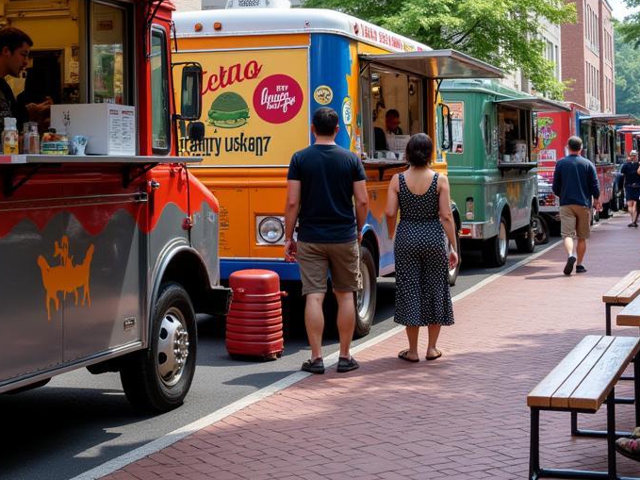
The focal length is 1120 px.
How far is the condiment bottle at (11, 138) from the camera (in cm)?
587.9
